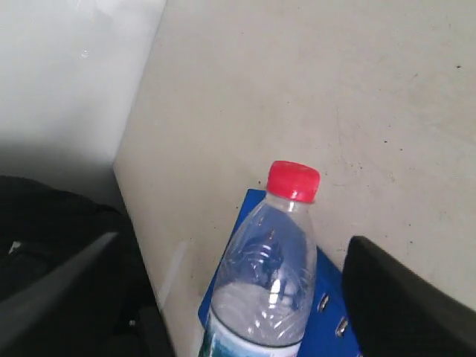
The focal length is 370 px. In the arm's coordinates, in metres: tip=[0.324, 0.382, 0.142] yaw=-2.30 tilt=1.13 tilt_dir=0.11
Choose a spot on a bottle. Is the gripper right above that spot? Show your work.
Bottle: pixel (263, 291)
Going straight down, the gripper lands at: (462, 270)
Error right in the image ≈ -0.075 m
Error up in the image ≈ -0.013 m
Image right, in the arm's axes = (cos(yaw), sin(yaw)) = (cos(-2.30), sin(-2.30)) = (-0.666, -0.746)
Image up, in the arm's axes = (-sin(yaw), cos(yaw)) = (0.746, -0.666)
Move = error right * image right + error up * image up = -0.075 * (-0.666, -0.746) + (-0.013) * (0.746, -0.666) = (0.040, 0.065) m
New position = tip + move = (0.324, 0.382) + (0.040, 0.065) = (0.364, 0.447) m
Length of the move = sqrt(0.040^2 + 0.065^2) = 0.076 m
Lined up (within 0.02 m)? 0.076 >= 0.02, so no
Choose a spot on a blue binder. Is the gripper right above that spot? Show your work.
Blue binder: pixel (329, 338)
Going straight down, the gripper lands at: (462, 270)
Error right in the image ≈ -0.077 m
Error up in the image ≈ -0.041 m
Image right, in the arm's axes = (cos(yaw), sin(yaw)) = (cos(-2.30), sin(-2.30)) = (-0.666, -0.746)
Image up, in the arm's axes = (-sin(yaw), cos(yaw)) = (0.746, -0.666)
Move = error right * image right + error up * image up = -0.077 * (-0.666, -0.746) + (-0.041) * (0.746, -0.666) = (0.021, 0.085) m
New position = tip + move = (0.324, 0.382) + (0.021, 0.085) = (0.345, 0.467) m
Length of the move = sqrt(0.021^2 + 0.085^2) = 0.088 m
Lined up (within 0.02 m)? 0.088 >= 0.02, so no
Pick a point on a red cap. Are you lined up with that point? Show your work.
Red cap: pixel (293, 181)
Going straight down, the gripper lands at: (462, 270)
Error right in the image ≈ -0.057 m
Error up in the image ≈ 0.050 m
Image right, in the arm's axes = (cos(yaw), sin(yaw)) = (cos(-2.30), sin(-2.30)) = (-0.666, -0.746)
Image up, in the arm's axes = (-sin(yaw), cos(yaw)) = (0.746, -0.666)
Move = error right * image right + error up * image up = -0.057 * (-0.666, -0.746) + 0.050 * (0.746, -0.666) = (0.075, 0.009) m
New position = tip + move = (0.324, 0.382) + (0.075, 0.009) = (0.399, 0.391) m
Length of the move = sqrt(0.075^2 + 0.009^2) = 0.076 m
Lined up (within 0.02 m)? 0.076 >= 0.02, so no
